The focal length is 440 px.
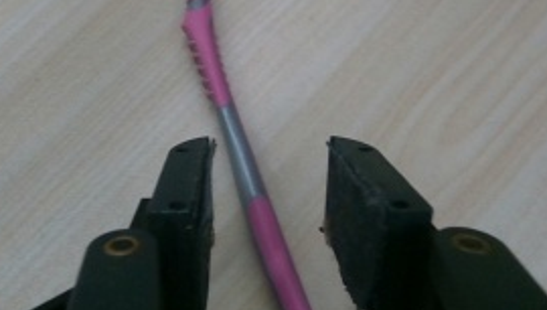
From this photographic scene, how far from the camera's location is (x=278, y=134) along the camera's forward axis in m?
0.148

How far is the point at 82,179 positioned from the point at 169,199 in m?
0.079

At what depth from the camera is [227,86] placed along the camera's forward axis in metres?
0.147

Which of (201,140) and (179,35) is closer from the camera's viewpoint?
(201,140)

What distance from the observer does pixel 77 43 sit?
0.151 meters

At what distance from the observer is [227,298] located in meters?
0.135

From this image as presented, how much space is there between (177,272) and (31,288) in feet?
0.281

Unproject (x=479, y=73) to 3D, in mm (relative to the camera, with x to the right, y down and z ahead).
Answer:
(71, -28, 158)

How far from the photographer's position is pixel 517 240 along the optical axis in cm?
14.5

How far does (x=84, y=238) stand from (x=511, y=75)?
15.4 centimetres

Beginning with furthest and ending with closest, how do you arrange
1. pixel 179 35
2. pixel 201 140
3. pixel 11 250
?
pixel 179 35
pixel 11 250
pixel 201 140

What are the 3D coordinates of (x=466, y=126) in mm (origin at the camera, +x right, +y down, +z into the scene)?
(64, -10, 153)

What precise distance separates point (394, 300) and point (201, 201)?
0.037 metres

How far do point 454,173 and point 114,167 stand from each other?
11.2 cm

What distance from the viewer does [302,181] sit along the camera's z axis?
0.474ft

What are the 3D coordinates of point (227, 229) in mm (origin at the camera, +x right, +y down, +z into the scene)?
(-15, 24, 139)

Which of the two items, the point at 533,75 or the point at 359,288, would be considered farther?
the point at 533,75

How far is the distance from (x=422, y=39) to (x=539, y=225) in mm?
72

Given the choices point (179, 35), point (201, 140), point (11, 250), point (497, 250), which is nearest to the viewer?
point (497, 250)

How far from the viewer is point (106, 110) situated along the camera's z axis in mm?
146

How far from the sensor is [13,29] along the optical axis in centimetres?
15.0

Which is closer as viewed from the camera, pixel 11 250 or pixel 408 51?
pixel 11 250

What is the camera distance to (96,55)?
0.150 m
